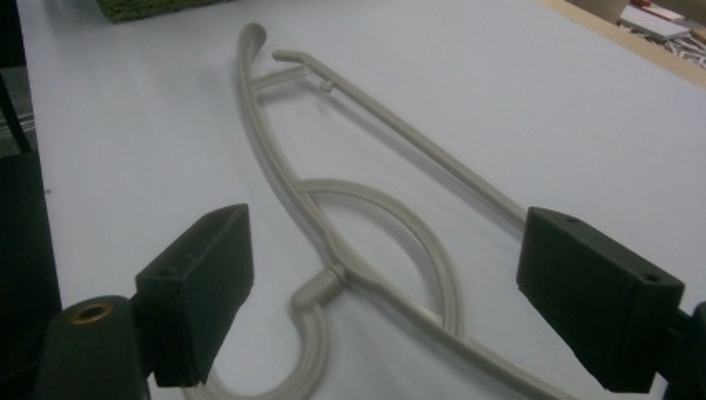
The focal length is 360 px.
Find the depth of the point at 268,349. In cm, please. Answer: It's roughly 16.4 cm from the lens.
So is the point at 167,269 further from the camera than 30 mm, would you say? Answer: yes
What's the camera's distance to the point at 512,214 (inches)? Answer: About 8.6 in from the camera.
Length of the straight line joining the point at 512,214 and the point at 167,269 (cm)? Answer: 20.1 cm or so.
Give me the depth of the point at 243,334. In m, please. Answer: Depth: 0.168 m.
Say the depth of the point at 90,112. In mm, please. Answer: Roughly 256 mm from the viewpoint.
